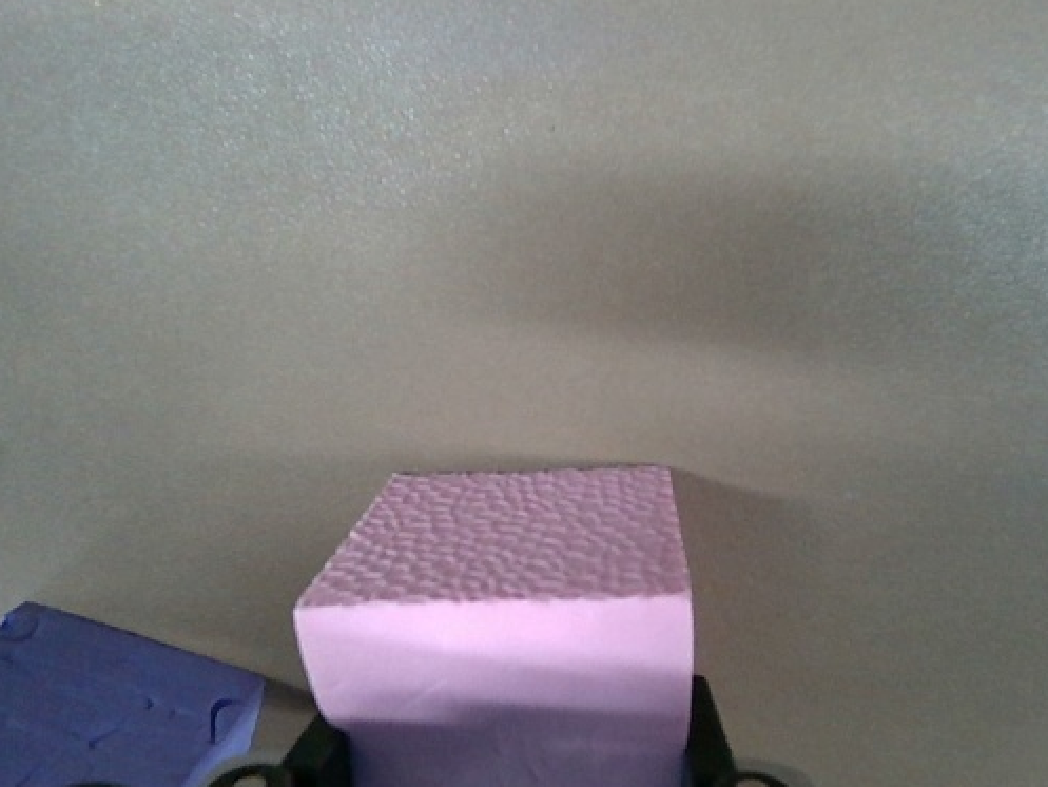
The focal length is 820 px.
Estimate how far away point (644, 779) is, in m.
0.129
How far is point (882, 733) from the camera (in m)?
0.191
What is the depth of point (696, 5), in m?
0.148
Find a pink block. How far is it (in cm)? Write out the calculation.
Pixel: (496, 625)
Endpoints: (315, 696), (688, 696)
Size in the image = 688 - 315 = 373 px
True size: about 5.8 cm
Depth = focal length * true size / size in the image = 820 * 5.8 / 373 = 12.8 cm
